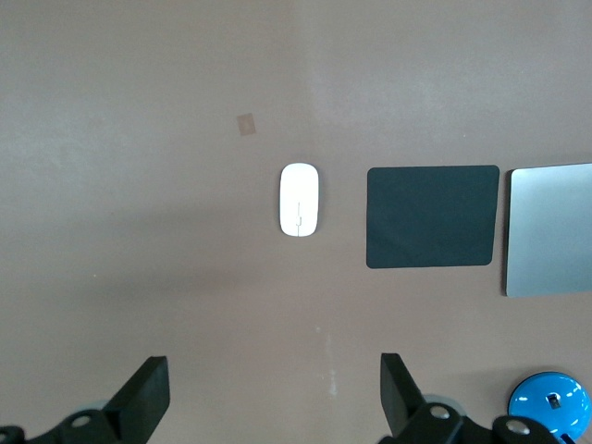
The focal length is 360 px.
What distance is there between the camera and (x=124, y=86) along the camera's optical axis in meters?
0.52

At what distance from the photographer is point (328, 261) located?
58.1 centimetres

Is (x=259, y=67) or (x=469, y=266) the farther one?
(x=469, y=266)

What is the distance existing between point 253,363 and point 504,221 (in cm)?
47.8

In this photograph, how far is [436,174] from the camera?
55.4 centimetres

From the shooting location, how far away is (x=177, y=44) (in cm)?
51.1

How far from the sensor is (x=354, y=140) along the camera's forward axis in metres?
0.54

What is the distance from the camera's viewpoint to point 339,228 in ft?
1.87

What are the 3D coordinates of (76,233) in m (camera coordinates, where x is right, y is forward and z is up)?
(-0.353, 0.565, -0.012)

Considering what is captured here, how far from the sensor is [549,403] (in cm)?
61.3

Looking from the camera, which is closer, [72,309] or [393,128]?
[393,128]

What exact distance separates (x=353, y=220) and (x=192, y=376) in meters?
0.39

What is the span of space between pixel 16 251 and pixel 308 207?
0.47 meters

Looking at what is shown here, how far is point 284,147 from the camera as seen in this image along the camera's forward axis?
54.4 centimetres

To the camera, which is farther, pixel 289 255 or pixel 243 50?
pixel 289 255

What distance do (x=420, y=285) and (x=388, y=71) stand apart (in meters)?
0.34

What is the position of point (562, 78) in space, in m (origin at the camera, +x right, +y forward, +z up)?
(0.394, 0.530, 0.221)

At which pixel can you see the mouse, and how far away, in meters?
[299,200], 0.542 meters
